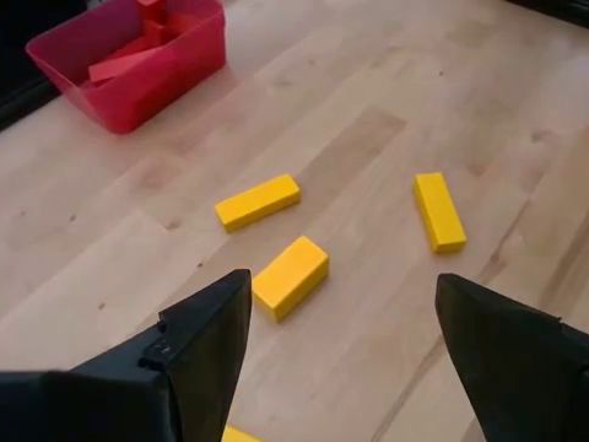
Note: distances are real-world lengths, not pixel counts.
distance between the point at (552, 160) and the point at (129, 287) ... 41.2 centimetres
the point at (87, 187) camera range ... 39.8 centimetres
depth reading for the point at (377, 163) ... 39.2 centimetres
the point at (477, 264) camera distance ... 32.6 centimetres
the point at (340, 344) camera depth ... 29.8 centimetres
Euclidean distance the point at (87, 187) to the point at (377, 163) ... 28.7 centimetres
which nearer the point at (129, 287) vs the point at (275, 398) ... the point at (275, 398)
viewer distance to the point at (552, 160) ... 38.2 centimetres
